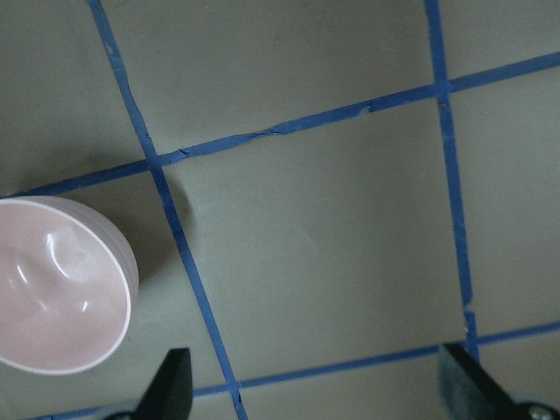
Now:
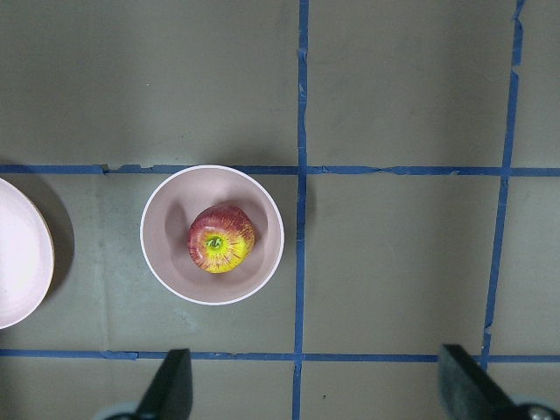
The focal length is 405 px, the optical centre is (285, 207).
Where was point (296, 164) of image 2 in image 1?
[142, 156]
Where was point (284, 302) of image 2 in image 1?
[195, 330]
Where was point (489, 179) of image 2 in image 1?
[420, 106]
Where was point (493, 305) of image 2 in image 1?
[469, 275]
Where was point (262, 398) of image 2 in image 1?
out of view
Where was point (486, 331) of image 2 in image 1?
[467, 309]
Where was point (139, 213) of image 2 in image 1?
out of view
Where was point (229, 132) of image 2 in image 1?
[41, 137]
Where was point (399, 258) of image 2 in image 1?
[322, 245]
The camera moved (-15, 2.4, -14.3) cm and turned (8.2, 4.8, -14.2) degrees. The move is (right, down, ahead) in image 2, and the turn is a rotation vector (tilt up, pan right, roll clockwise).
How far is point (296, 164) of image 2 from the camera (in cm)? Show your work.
Same point in image 1: (142, 156)
Lens distortion: small
Without the rotation = (142, 156) rotated by (-8.2, -4.8, 14.2) degrees = (115, 175)
Parallax in x = 115 - 296 = -181 px
Pixels from centre = 115 - 285 = -170 px
Depth = (focal length × move right - pixels from centre × move ahead) / parallax = (405 × (-15) - (-170) × (-14.3)) / (-181) = (-6075 - 2431) / (-181) = -8506 / (-181) = 47.0 cm
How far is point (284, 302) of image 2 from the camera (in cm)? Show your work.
Same point in image 1: (195, 330)
Lens distortion: small
Without the rotation = (195, 330) rotated by (-8.2, -4.8, 14.2) degrees = (116, 367)
Parallax in x = 116 - 284 = -168 px
Pixels from centre = 116 - 285 = -169 px
Depth = (focal length × move right - pixels from centre × move ahead) / parallax = (405 × (-15) - (-169) × (-14.3)) / (-168) = (-6075 - 2416.7) / (-168) = -8491.7 / (-168) = 50.5 cm
